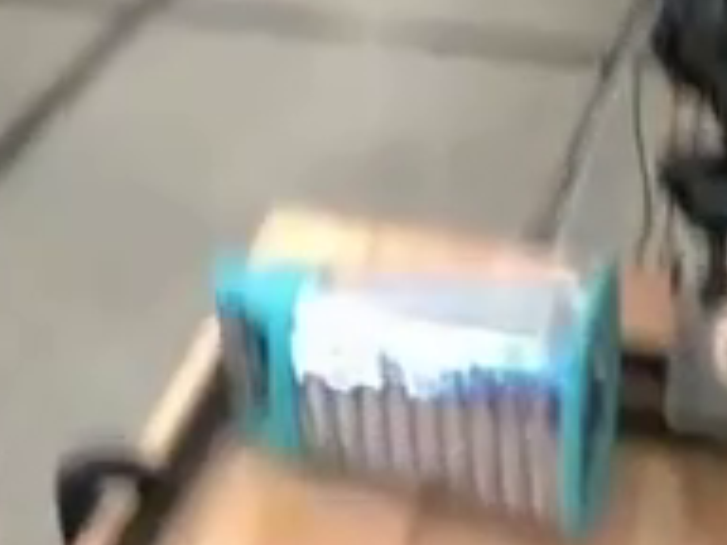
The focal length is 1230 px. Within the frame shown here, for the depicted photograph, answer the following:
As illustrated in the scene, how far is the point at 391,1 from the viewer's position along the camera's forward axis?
10.776ft

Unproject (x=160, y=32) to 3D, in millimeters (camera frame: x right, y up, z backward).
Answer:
(-524, 618, -3149)

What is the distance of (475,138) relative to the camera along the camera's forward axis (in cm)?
273.3

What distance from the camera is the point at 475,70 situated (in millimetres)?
2975

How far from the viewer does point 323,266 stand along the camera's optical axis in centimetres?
75.5

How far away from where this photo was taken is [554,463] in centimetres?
69.0

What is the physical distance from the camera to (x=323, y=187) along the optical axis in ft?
8.47

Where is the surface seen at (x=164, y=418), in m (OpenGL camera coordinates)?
(-0.130, -0.095, -0.792)

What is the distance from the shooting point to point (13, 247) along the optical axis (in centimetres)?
241.2

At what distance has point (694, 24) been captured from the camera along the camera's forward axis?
831mm

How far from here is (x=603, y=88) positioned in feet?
9.49

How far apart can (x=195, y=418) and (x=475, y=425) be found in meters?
0.20

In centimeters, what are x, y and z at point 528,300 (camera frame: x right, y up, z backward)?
(9.1, -1.6, -68.9)
